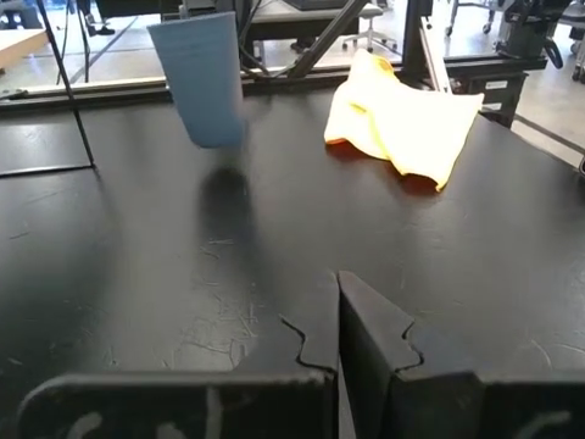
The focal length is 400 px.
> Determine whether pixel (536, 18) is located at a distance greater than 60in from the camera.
no
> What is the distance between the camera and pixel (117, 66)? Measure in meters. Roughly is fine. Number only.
3.10
